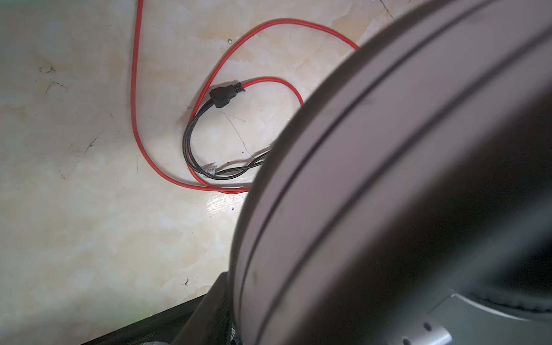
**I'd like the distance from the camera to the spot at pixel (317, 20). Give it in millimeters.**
Approx. 194 mm

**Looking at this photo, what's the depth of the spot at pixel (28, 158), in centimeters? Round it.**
Approx. 18 cm

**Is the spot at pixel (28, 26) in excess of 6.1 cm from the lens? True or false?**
True

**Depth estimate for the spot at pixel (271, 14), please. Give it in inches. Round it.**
Approx. 7 in

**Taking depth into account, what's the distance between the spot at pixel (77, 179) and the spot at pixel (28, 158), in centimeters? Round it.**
Approx. 4 cm

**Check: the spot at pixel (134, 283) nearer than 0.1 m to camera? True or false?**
False

